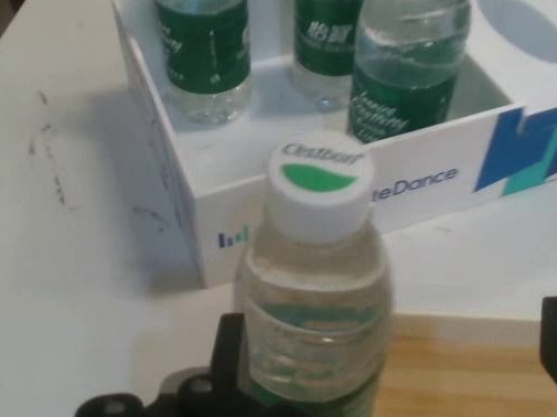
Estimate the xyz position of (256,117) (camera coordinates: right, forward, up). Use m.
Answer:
(-0.016, 0.491, 0.067)

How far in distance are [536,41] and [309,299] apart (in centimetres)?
33.1

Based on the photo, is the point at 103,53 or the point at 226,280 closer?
the point at 226,280

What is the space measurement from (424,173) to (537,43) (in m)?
0.143

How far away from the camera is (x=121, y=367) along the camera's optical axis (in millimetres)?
360

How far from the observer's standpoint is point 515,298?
1.287 ft

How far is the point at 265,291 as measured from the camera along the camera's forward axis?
21.4 cm

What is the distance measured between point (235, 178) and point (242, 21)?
0.102 m

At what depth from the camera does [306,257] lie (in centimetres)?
20.0

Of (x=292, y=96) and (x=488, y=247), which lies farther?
(x=292, y=96)

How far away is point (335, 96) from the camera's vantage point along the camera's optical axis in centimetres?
48.7

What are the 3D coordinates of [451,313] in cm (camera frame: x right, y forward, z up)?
(9.9, 38.4, -6.0)

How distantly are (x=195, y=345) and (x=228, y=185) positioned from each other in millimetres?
95

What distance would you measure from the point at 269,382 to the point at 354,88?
0.208 meters

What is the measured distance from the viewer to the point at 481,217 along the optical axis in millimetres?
432

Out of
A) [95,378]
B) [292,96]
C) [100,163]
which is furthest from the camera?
[292,96]

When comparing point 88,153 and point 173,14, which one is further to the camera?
point 88,153

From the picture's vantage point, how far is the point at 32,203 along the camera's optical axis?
43.8 centimetres

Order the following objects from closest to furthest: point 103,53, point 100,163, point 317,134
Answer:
point 317,134, point 100,163, point 103,53

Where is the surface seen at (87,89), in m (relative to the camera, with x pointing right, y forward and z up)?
(-0.148, 0.518, 0.092)

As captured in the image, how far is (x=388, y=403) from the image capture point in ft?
1.137

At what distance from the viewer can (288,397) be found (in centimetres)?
23.9

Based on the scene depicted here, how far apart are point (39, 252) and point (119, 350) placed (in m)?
0.091
